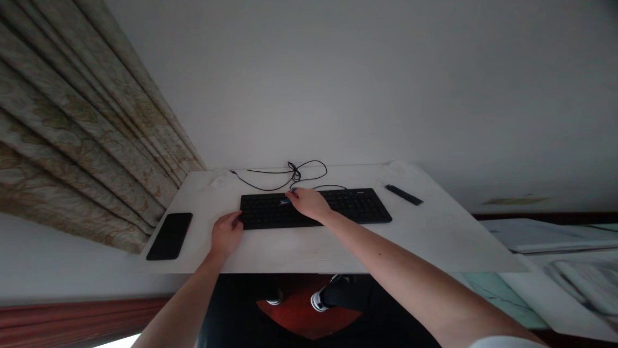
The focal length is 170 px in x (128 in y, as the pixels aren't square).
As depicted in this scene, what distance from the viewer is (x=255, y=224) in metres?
0.431

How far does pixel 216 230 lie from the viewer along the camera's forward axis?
0.364 metres

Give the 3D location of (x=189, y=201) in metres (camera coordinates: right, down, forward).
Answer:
(-0.387, 0.119, 0.471)

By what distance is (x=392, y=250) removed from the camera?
0.295 m

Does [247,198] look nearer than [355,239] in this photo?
No

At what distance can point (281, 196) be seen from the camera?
523 millimetres

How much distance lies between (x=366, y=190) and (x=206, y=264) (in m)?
0.496

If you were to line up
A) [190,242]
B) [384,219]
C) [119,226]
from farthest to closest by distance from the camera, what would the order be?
[384,219], [190,242], [119,226]

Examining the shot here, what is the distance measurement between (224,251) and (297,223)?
198 millimetres

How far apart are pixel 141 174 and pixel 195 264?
1.061 feet

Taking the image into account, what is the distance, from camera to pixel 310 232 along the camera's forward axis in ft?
1.372

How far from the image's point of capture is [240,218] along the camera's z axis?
1.447ft

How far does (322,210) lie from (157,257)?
438mm

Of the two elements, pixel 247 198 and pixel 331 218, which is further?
pixel 247 198

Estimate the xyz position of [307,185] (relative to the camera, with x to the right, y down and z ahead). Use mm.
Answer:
(-7, 52, 588)

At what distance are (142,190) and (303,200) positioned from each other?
40.5 cm

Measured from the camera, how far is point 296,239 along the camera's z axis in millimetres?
410

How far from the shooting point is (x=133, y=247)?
340mm

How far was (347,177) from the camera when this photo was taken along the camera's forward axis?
0.630 metres

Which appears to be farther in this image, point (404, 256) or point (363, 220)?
point (363, 220)

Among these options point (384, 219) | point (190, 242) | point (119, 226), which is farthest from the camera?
point (384, 219)

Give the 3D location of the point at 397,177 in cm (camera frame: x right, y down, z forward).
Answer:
(28.8, 1.7, 65.0)

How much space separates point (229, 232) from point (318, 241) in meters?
0.219
